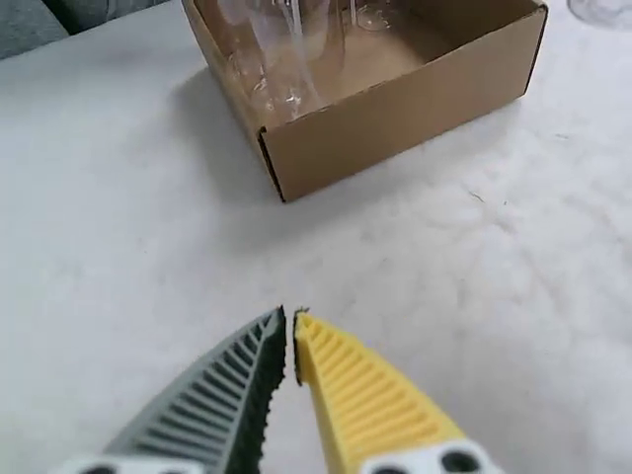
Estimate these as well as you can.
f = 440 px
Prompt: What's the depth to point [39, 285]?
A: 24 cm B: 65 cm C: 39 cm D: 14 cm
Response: A: 24 cm

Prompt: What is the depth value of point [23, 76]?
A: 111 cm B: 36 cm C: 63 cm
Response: B: 36 cm

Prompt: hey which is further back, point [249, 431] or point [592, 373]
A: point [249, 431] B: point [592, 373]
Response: B: point [592, 373]

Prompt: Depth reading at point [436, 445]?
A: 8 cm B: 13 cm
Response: A: 8 cm

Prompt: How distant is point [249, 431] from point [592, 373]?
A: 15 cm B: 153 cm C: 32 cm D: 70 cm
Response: A: 15 cm

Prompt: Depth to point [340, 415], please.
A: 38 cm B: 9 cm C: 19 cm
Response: B: 9 cm

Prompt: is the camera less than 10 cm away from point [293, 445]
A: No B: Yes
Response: A: No

